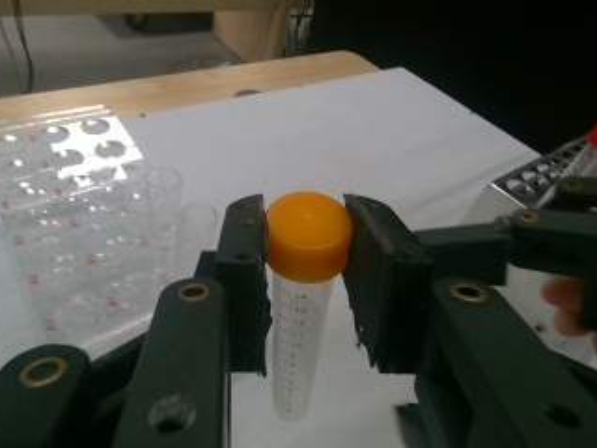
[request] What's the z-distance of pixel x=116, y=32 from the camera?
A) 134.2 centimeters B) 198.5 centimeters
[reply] B) 198.5 centimeters
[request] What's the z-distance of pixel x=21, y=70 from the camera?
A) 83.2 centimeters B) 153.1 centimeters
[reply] B) 153.1 centimeters
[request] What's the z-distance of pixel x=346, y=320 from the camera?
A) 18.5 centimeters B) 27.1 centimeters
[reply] B) 27.1 centimeters
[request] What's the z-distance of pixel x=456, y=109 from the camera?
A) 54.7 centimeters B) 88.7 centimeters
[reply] A) 54.7 centimeters
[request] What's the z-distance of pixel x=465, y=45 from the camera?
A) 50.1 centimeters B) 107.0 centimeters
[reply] B) 107.0 centimeters
